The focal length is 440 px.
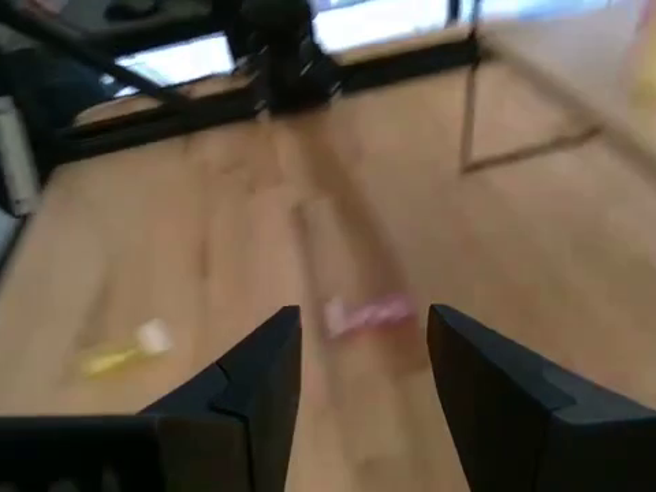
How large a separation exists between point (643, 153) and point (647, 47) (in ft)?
0.255

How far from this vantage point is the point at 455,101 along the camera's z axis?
586 mm

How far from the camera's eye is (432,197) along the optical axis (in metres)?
0.457

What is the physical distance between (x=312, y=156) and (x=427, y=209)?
6.72 inches

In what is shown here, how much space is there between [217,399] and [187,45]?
971mm

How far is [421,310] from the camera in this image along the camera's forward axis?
36.1 centimetres

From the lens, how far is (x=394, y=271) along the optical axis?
39.5 centimetres

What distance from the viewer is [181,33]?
0.875 meters

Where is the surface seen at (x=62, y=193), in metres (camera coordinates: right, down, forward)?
(-0.342, -0.068, 0.569)

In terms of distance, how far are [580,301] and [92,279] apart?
44.6cm

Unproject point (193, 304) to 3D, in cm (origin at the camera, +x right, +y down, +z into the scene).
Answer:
(-12.2, 5.3, 40.2)

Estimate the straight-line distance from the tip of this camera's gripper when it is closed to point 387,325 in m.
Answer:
0.253

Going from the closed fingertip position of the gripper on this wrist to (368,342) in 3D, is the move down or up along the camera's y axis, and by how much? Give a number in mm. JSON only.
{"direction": "down", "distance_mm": 57}

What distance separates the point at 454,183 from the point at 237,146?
0.948 ft

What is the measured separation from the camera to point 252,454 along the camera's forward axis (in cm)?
6.2

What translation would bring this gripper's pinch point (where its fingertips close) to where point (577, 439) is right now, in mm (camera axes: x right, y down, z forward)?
(19, 5, -57)

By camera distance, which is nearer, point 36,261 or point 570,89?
point 570,89

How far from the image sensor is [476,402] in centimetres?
7.9

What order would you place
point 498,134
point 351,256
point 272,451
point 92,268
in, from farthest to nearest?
1. point 498,134
2. point 92,268
3. point 351,256
4. point 272,451

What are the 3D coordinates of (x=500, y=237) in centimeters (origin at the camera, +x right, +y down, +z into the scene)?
(15.8, -0.8, 40.5)

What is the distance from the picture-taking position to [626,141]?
24.8 cm

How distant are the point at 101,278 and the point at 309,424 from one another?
0.270m

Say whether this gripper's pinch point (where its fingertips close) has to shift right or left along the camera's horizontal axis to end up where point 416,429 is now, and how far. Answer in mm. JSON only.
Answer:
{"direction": "right", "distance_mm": 48}

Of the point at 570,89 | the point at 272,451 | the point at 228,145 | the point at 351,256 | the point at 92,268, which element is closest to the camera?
the point at 272,451

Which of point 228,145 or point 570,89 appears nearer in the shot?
point 570,89

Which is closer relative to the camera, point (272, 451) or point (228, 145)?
point (272, 451)

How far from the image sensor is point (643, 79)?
27.4 cm
